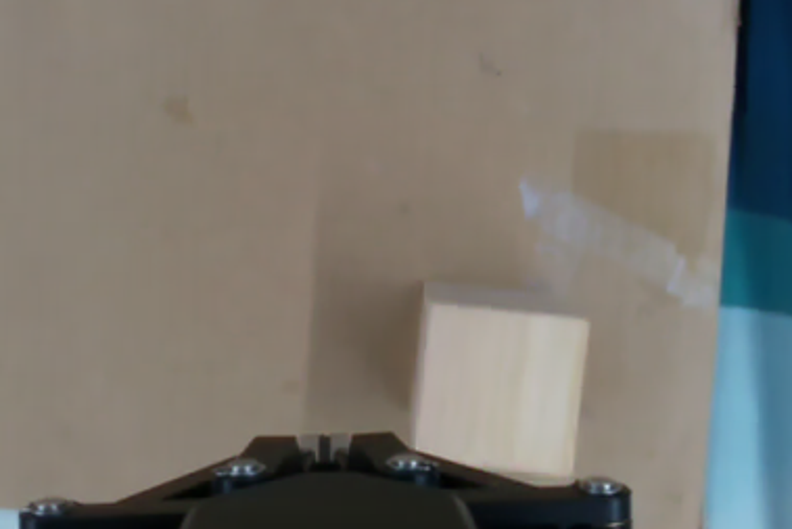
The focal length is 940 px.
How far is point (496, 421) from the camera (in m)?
0.358
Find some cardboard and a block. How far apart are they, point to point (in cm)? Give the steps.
Cardboard: pixel (266, 93), depth ≈ 41.6 cm
Block: pixel (502, 354), depth ≈ 35.7 cm
Gap in the image plane ≈ 14.1 cm
Depth gap = 41.6 − 35.7 = 5.9 cm
Total distance = √(gap in the image plane² + depth gap²) = √(14.1² + 5.9²) = 15.3 cm
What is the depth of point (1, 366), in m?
0.432
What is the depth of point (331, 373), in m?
0.423
